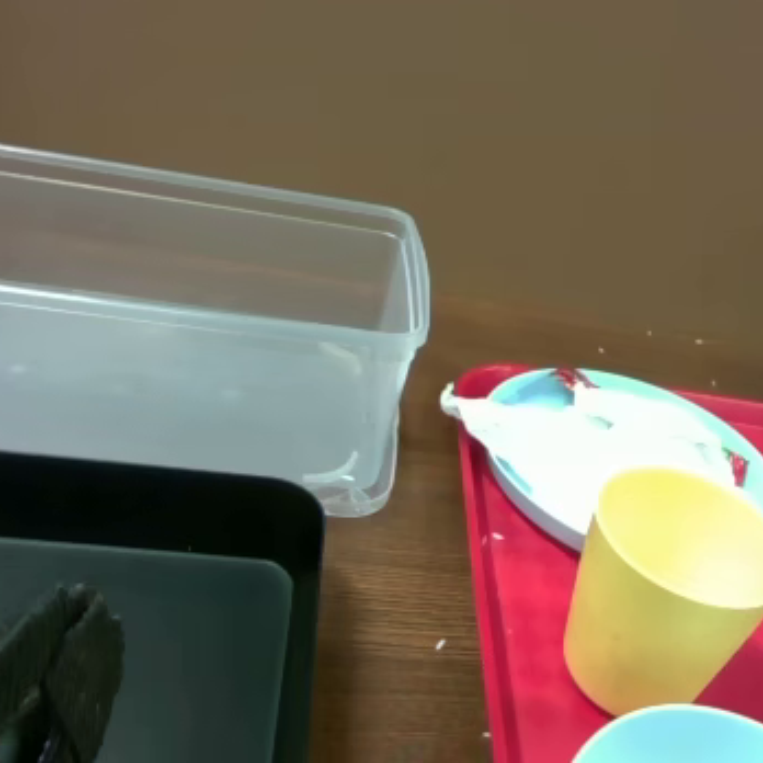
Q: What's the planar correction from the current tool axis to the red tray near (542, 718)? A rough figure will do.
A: right: 33mm, then down: 174mm
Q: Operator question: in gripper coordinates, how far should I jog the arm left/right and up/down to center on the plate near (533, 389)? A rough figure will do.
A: right: 49mm, then down: 148mm
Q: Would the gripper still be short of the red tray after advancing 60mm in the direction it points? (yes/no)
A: yes
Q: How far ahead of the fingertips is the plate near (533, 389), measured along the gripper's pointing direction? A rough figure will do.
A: 351mm
